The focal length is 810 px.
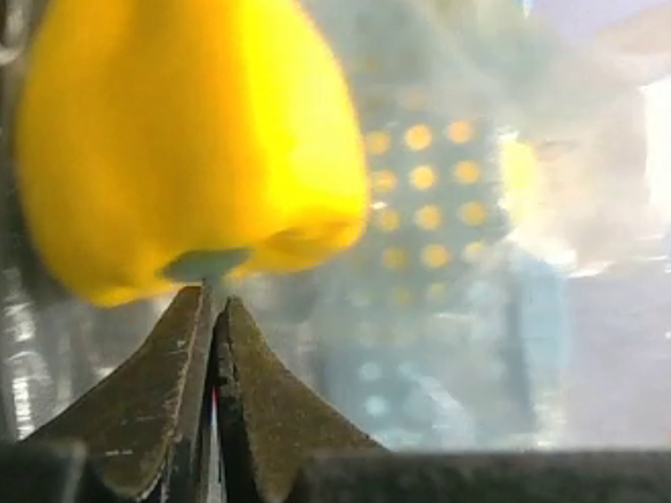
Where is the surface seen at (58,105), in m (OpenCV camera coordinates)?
(-0.055, -0.029, 0.153)

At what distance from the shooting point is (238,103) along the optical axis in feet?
0.475

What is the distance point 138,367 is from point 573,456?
0.076 meters

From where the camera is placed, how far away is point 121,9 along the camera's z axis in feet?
0.512

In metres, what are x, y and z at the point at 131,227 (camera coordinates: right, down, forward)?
(-0.039, -0.004, 0.149)

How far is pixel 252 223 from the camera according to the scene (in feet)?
0.472

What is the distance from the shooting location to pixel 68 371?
0.181 m

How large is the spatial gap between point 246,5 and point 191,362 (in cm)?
7.8

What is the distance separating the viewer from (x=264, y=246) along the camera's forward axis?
0.157 meters

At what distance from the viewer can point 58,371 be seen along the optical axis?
176 mm

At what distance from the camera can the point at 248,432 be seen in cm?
8.3

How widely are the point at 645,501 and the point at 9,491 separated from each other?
26 millimetres

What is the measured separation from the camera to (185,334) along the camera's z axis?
0.381 feet

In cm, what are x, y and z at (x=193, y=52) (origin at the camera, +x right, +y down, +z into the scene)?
(-2.7, -3.8, 14.8)

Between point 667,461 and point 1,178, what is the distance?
0.154 meters

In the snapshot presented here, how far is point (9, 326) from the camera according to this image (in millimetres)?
162

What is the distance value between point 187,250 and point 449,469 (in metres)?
0.118
